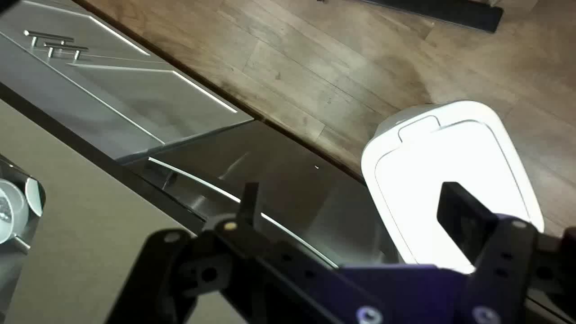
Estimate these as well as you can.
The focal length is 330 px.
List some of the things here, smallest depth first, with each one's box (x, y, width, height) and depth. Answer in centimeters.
gray kitchen cabinet: [0, 36, 162, 122]; 73.3 cm
white trash can: [361, 101, 183, 172]; 74.8 cm
white bowl: [0, 179, 29, 64]; 81.3 cm
stainless steel dishwasher: [127, 122, 271, 144]; 91.5 cm
gray kitchen cabinet: [43, 53, 209, 91]; 102.5 cm
gray kitchen cabinet: [0, 0, 162, 62]; 122.1 cm

